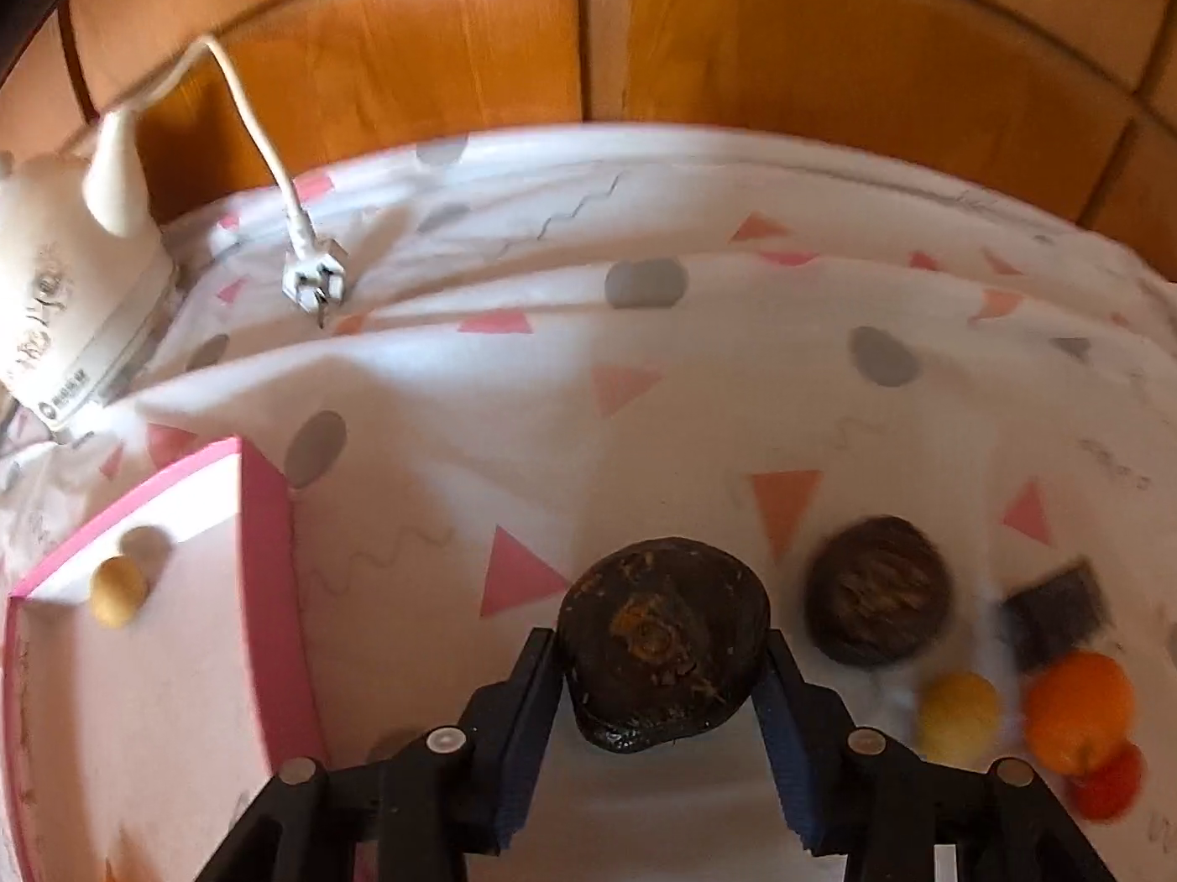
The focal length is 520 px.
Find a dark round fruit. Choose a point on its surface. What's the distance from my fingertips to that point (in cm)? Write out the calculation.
Where the fingertips would meet: at (652, 641), depth ~ 13.1 cm
Dark round fruit: at (660, 632), depth ~ 9.8 cm
Forward = object depth - fingertip depth = 9.8 - 13.1 = -3.3 cm
Right of the fingertips ~ 0.2 cm
Down from the fingertips ~ -1.0 cm
Distance = sqrt(forward**2 + right**2 + down**2) = sqrt((-3.3)**2 + 0.2**2 + (-1.0)**2) = 3.5 cm
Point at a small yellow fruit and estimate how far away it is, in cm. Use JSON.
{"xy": [959, 707], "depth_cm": 11.1}
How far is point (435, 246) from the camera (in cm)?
21.2
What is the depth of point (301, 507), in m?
0.142
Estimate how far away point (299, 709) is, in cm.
10.3
